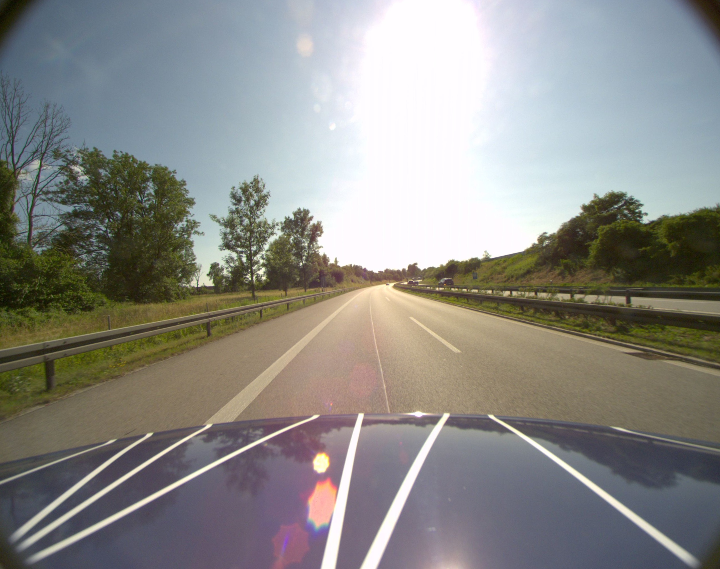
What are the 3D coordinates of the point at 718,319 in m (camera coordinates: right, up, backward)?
(9.37, -0.83, -6.63)

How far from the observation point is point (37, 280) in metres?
19.0

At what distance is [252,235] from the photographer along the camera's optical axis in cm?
2411

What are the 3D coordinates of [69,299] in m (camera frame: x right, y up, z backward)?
(-24.57, -0.98, -21.24)

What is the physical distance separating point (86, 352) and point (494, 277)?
55.0 m

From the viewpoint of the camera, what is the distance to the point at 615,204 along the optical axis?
33.1m

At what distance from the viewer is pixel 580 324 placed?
7901mm

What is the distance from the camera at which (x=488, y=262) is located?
66.5m

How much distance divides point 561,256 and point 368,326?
37.8m

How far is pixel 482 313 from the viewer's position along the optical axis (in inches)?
499

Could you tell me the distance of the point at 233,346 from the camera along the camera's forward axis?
711 centimetres

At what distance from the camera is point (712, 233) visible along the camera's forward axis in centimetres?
1857

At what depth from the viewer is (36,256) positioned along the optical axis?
19.4m

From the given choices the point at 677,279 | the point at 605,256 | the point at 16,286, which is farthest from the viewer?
the point at 605,256

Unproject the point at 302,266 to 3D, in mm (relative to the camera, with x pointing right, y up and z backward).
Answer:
(-10012, 3649, -43357)

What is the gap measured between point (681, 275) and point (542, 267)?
61.2 feet

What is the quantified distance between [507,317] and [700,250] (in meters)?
22.6

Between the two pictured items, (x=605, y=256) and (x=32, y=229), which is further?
(x=605, y=256)

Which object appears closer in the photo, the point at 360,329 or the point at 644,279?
the point at 360,329

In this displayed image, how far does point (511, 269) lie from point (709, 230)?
25.2m

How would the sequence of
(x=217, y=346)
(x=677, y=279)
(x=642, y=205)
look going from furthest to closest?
(x=642, y=205), (x=677, y=279), (x=217, y=346)

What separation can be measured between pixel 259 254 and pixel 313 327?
18.4m

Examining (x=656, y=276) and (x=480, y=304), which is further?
(x=656, y=276)
